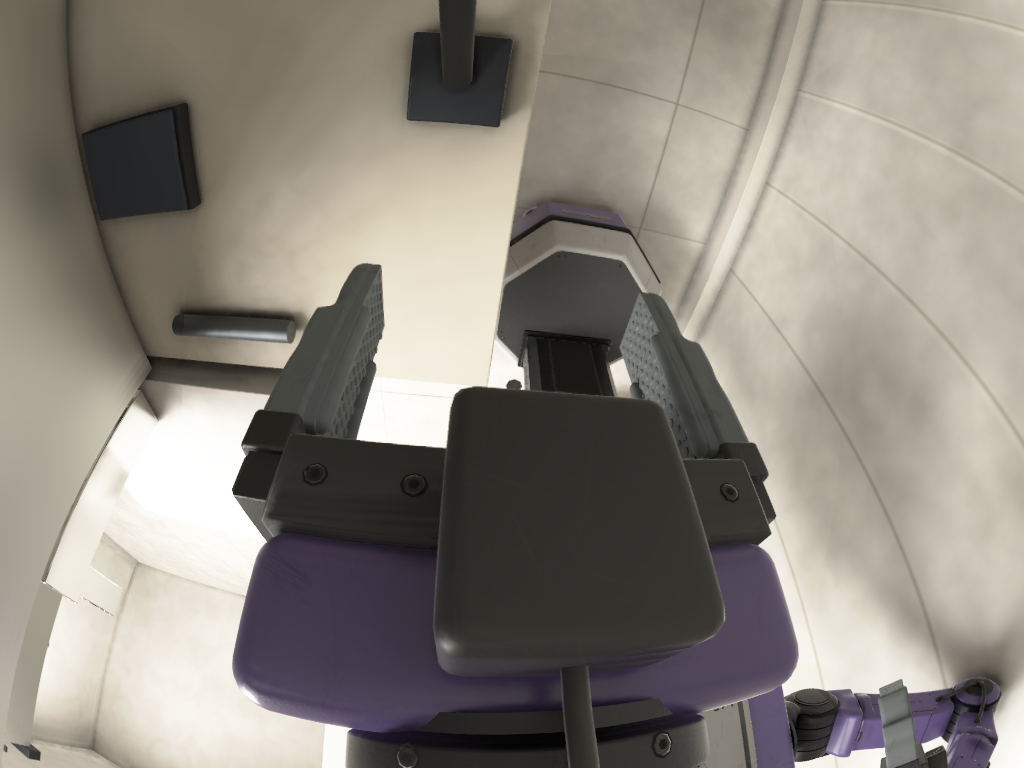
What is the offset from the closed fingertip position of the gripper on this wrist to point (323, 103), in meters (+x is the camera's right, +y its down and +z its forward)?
(-0.129, -0.165, 0.070)

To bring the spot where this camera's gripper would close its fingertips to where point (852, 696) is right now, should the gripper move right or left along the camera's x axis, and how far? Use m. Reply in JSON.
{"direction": "right", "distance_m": 0.500}

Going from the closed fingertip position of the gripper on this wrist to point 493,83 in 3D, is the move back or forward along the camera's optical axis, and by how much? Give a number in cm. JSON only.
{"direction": "forward", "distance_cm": 5.4}

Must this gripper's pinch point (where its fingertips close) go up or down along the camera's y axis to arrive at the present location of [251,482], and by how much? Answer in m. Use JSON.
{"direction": "down", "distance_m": 0.049}

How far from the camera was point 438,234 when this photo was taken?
0.30 m

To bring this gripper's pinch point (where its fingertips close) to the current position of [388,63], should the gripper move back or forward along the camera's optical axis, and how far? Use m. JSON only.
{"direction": "forward", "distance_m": 0.055}

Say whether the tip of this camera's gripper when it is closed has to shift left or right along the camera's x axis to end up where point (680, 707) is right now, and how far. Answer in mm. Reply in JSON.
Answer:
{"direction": "right", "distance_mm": 26}

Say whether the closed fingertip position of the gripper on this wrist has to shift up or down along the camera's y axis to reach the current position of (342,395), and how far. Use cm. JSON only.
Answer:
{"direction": "down", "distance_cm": 3.2}

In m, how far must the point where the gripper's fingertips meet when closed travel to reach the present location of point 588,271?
0.90

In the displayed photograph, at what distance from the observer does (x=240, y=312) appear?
34.3 cm

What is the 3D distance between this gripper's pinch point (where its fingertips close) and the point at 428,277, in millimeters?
196

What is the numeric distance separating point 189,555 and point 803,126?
18.025 feet

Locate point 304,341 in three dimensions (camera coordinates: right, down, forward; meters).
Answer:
(-0.057, -0.012, 0.105)

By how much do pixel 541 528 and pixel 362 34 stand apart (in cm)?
30.3

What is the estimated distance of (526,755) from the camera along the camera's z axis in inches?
1.37

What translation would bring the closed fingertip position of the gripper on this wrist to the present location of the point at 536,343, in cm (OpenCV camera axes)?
(6.6, -7.8, 95.3)

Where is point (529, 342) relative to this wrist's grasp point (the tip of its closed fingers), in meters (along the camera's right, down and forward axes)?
(0.048, -0.083, 0.977)

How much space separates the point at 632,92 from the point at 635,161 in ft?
0.66

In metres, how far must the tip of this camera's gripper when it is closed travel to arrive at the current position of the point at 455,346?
0.23

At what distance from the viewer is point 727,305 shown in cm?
117.3
